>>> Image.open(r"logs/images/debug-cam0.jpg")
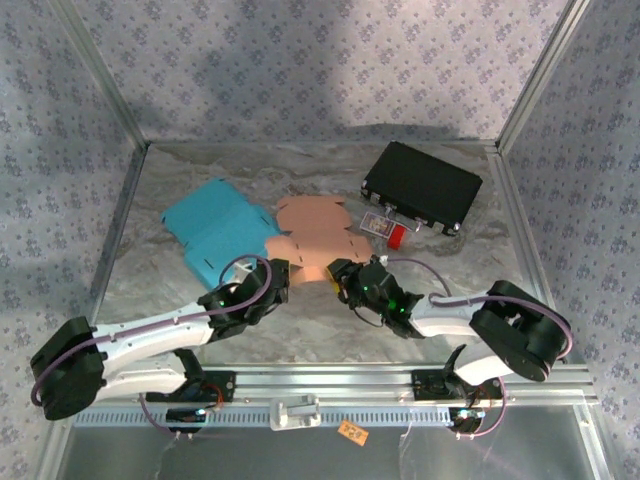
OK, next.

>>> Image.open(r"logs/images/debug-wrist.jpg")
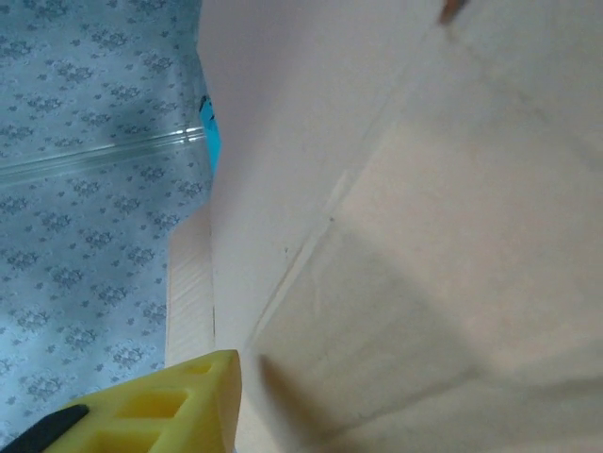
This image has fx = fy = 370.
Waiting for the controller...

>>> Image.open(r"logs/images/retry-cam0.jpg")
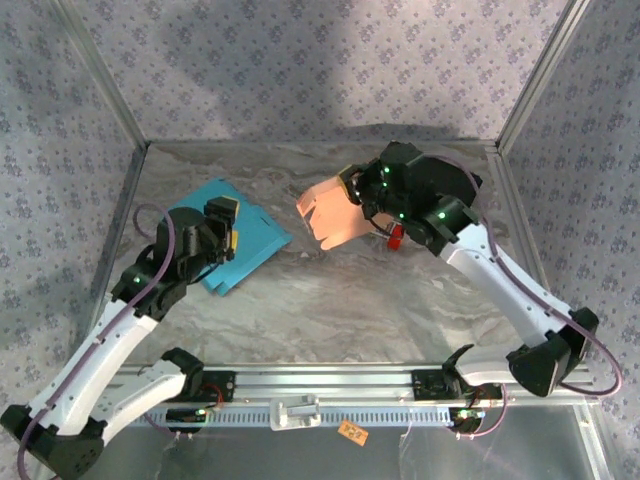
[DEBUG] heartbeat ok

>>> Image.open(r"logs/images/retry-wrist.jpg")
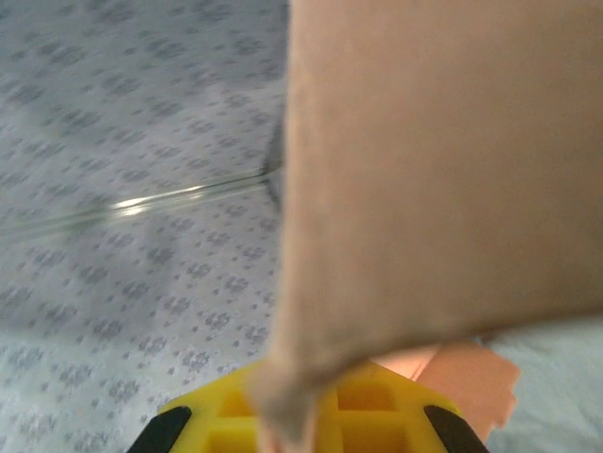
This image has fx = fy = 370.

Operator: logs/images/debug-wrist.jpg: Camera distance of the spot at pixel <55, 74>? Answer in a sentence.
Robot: The camera is separated from the spot at pixel <55, 74> by 579 millimeters.
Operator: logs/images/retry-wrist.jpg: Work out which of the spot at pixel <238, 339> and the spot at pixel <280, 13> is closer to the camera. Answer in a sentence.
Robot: From the camera's viewpoint, the closer of the spot at pixel <238, 339> and the spot at pixel <280, 13> is the spot at pixel <280, 13>.
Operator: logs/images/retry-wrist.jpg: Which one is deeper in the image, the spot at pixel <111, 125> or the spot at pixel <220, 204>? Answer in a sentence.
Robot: Of the spot at pixel <220, 204> and the spot at pixel <111, 125>, the one farther from the camera is the spot at pixel <220, 204>.
